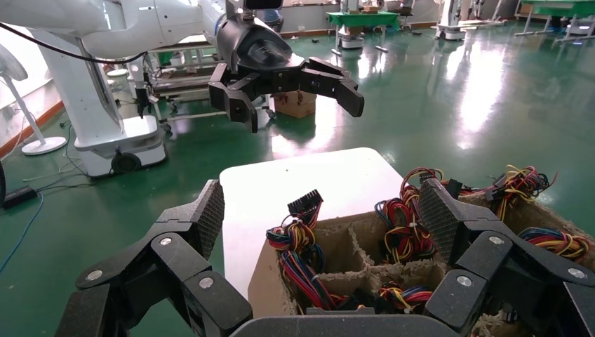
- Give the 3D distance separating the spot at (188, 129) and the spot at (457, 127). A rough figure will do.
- 2.5 m
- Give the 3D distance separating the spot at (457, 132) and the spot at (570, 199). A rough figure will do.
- 1.0 m
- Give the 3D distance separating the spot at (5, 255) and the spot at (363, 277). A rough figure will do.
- 2.1 m
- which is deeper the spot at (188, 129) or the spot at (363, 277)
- The spot at (188, 129)
